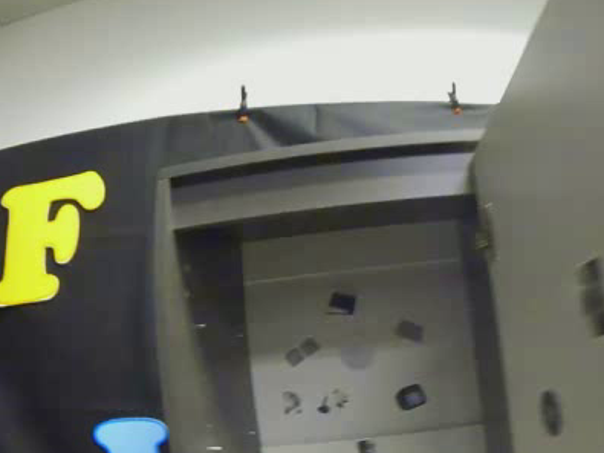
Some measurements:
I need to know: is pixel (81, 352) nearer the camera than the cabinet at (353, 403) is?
no
